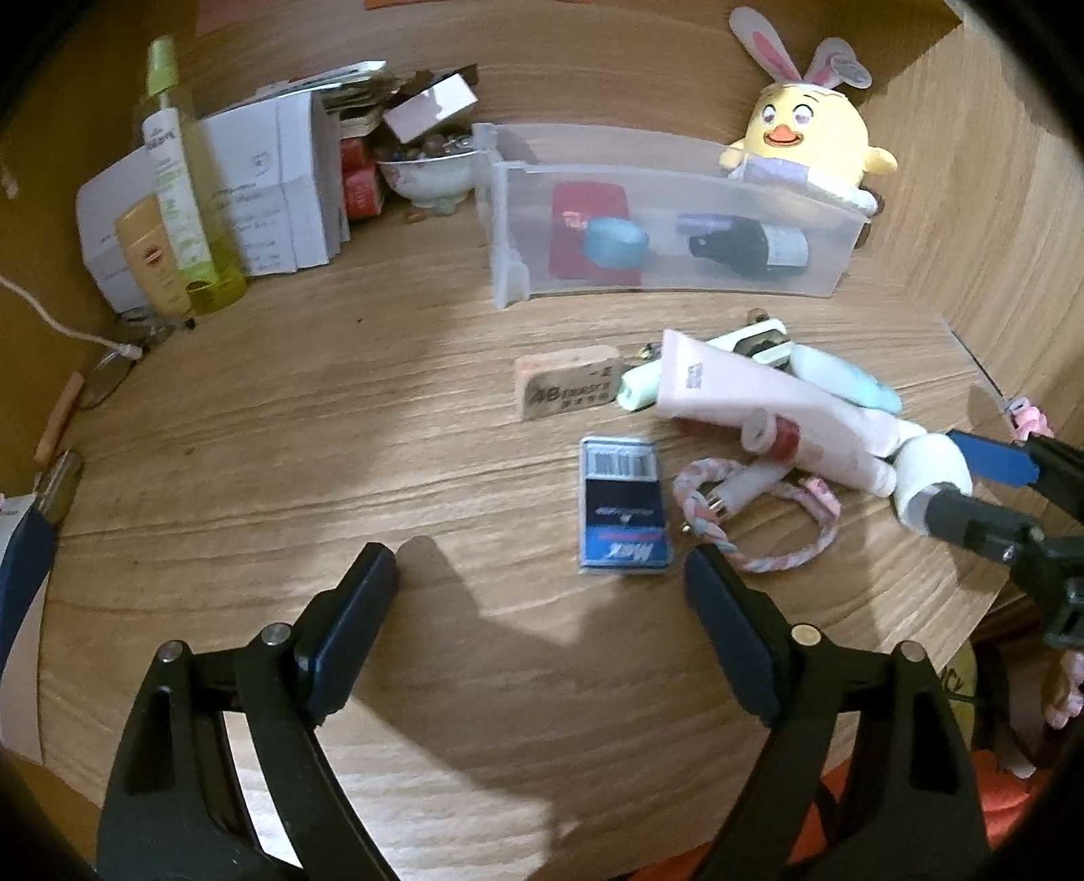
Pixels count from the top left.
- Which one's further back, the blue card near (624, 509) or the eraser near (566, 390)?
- The eraser.
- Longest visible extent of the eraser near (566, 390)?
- 0.043 meters.
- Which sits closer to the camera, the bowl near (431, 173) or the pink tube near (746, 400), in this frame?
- The pink tube.
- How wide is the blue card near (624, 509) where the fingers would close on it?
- 0.027 meters.
